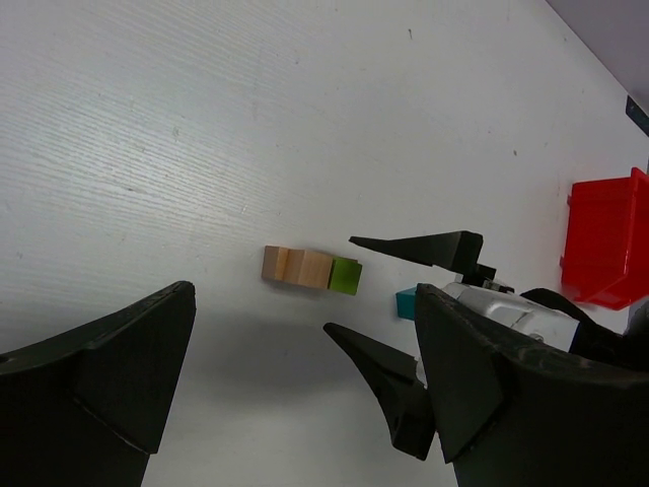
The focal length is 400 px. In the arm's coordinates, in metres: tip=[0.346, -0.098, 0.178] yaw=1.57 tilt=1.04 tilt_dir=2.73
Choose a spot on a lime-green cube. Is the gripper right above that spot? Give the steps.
Lime-green cube: pixel (346, 269)
Spot straight below the gripper: (182, 276)
Gap right in the image ≈ 0.106 m
Gap up in the image ≈ 0.005 m
Image right, in the arm's axes = (cos(yaw), sin(yaw)) = (cos(1.57), sin(1.57)) = (0.001, 1.000)
Image up, in the arm's axes = (-sin(yaw), cos(yaw)) = (-1.000, 0.001)
Move = gap right × image right + gap up × image up = 0.106 × (0.001, 1.000) + 0.005 × (-1.000, 0.001) = (-0.005, 0.106) m
Target = tip + move = (0.346, -0.098) + (-0.005, 0.106) = (0.341, 0.008) m
Distance to move = √((-0.005)² + 0.106²) = 0.106 m
Lined up (within 0.02 m)? 0.106 ≥ 0.02, so no
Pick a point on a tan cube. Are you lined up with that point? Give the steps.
Tan cube: pixel (307, 266)
Spot straight below the gripper: (182, 276)
Gap right in the image ≈ 0.074 m
Gap up in the image ≈ 0.008 m
Image right, in the arm's axes = (cos(yaw), sin(yaw)) = (cos(1.57), sin(1.57)) = (0.001, 1.000)
Image up, in the arm's axes = (-sin(yaw), cos(yaw)) = (-1.000, 0.001)
Move = gap right × image right + gap up × image up = 0.074 × (0.001, 1.000) + 0.008 × (-1.000, 0.001) = (-0.008, 0.074) m
Target = tip + move = (0.346, -0.098) + (-0.008, 0.074) = (0.338, -0.024) m
Distance to move = √((-0.008)² + 0.074²) = 0.074 m
Lined up (within 0.02 m)? 0.074 ≥ 0.02, so no
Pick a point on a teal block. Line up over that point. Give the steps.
Teal block: pixel (404, 296)
Spot straight below the gripper: (182, 276)
Gap right in the image ≈ 0.206 m
Gap up in the image ≈ -0.023 m
Image right, in the arm's axes = (cos(yaw), sin(yaw)) = (cos(1.57), sin(1.57)) = (0.001, 1.000)
Image up, in the arm's axes = (-sin(yaw), cos(yaw)) = (-1.000, 0.001)
Move = gap right × image right + gap up × image up = 0.206 × (0.001, 1.000) + (-0.023) × (-1.000, 0.001) = (0.023, 0.206) m
Target = tip + move = (0.346, -0.098) + (0.023, 0.206) = (0.369, 0.108) m
Distance to move = √(0.023² + 0.206²) = 0.207 m
Lined up before moving (within 0.02 m)? 0.207 ≥ 0.02, so no
